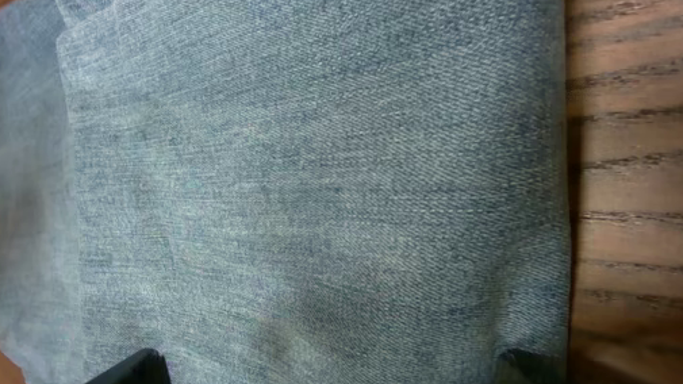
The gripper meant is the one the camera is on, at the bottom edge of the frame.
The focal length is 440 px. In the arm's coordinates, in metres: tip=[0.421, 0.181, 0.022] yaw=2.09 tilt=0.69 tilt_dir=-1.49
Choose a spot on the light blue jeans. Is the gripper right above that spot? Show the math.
Light blue jeans: pixel (233, 173)
Where the gripper would land: (352, 358)
Gap right in the image ≈ -0.040 m
Gap up in the image ≈ 0.040 m
Image right, in the arm's axes = (cos(yaw), sin(yaw)) = (cos(2.09), sin(2.09)) = (-0.496, 0.868)
Image up, in the arm's axes = (-sin(yaw), cos(yaw)) = (-0.868, -0.496)
Move = gap right × image right + gap up × image up = -0.040 × (-0.496, 0.868) + 0.040 × (-0.868, -0.496) = (-0.015, -0.055) m
Goal = tip + move = (0.421, 0.181) + (-0.015, -0.055) = (0.406, 0.126) m
Distance to move = √((-0.015)² + (-0.055)²) = 0.057 m
Lined up (within 0.02 m)? 0.057 ≥ 0.02, so no
